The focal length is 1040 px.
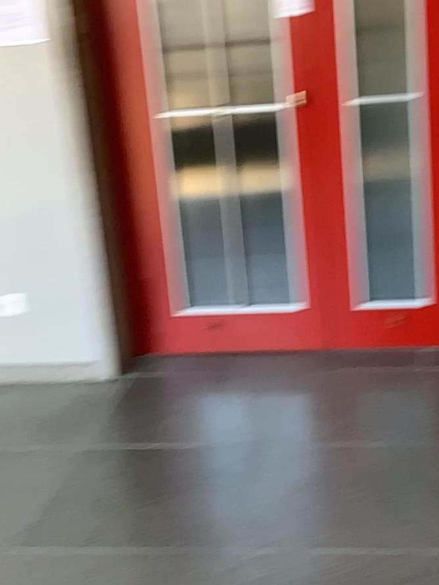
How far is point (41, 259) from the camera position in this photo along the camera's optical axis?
14.2ft

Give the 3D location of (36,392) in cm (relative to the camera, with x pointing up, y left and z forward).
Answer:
(-42, 77, 443)

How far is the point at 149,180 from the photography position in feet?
14.4

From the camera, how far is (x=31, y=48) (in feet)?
13.3

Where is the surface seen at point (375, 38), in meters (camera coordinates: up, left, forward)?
(1.01, -0.62, 4.09)

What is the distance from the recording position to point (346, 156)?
13.9ft

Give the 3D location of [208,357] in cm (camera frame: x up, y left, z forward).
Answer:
(-29, 5, 461)

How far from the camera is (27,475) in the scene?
12.0 feet

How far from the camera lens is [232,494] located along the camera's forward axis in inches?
134

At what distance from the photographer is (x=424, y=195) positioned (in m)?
4.20

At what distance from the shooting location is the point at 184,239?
4.47 meters

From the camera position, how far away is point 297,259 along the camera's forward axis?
441 centimetres
